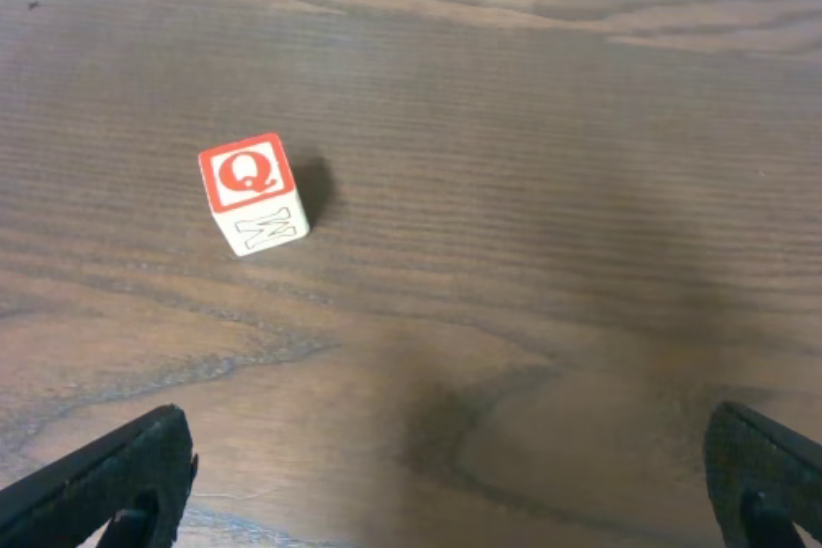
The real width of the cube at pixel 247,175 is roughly 3.0 cm.
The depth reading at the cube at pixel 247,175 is 18.9 cm.
